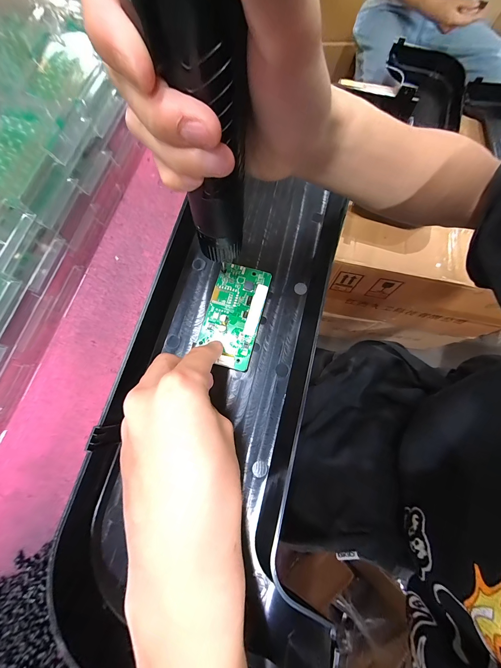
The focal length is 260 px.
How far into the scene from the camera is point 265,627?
184 mm

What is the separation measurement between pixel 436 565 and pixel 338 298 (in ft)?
1.790

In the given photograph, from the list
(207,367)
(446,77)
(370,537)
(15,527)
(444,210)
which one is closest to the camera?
(207,367)

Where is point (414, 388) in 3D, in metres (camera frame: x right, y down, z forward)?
(0.242, 0.080, 0.383)

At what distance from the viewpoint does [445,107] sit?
656 millimetres

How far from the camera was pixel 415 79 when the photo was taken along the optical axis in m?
0.658

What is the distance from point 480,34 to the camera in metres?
0.765

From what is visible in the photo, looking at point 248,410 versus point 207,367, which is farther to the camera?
point 248,410

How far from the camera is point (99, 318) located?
0.795ft

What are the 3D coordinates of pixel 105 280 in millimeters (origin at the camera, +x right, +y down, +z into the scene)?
(-140, -51, 252)

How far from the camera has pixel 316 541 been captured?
0.377m

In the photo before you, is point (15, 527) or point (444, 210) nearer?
point (15, 527)

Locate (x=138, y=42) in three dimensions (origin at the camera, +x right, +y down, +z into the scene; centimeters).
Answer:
(-3.6, -9.3, 8.3)

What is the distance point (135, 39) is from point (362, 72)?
1062 mm

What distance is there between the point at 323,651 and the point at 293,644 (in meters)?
0.020

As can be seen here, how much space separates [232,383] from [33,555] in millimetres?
193

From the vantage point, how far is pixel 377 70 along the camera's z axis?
0.729 metres

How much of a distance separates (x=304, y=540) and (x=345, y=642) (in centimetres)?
66.0

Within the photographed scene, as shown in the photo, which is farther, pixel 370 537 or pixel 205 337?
pixel 370 537

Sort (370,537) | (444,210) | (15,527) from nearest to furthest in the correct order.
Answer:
(15,527) → (444,210) → (370,537)

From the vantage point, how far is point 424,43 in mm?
821

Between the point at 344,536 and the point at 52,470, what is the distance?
14.42 inches

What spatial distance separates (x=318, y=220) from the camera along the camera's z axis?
26.6cm
